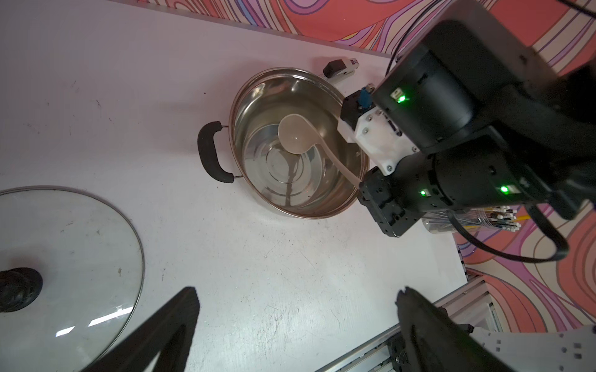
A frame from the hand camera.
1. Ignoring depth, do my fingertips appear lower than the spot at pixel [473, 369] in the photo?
no
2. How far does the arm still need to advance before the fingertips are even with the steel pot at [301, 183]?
13.7 inches
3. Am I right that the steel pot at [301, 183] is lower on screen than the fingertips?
no
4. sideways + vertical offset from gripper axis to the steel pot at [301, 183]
right by 0.2 inches; down by 4.8 inches
